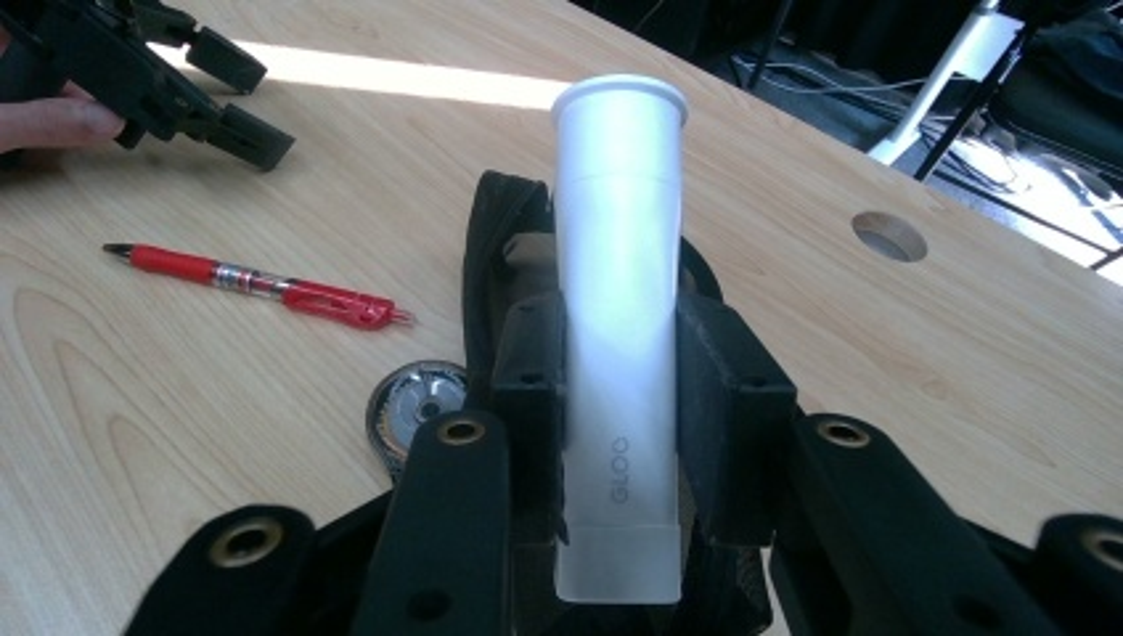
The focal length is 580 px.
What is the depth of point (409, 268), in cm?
29.5
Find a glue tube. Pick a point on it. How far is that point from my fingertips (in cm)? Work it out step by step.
Where the fingertips would meet: at (606, 350), depth ≈ 11.2 cm
Glue tube: at (615, 329), depth ≈ 10.0 cm
Forward = object depth - fingertip depth = 10.0 - 11.2 = -1.2 cm
Right of the fingertips ≈ 0.1 cm
Down from the fingertips ≈ -0.4 cm
Distance = sqrt(forward^2 + right^2 + down^2) = sqrt((-1.2)^2 + 0.1^2 + (-0.4)^2) = 1.3 cm
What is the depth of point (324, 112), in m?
0.375
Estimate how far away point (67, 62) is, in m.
0.255
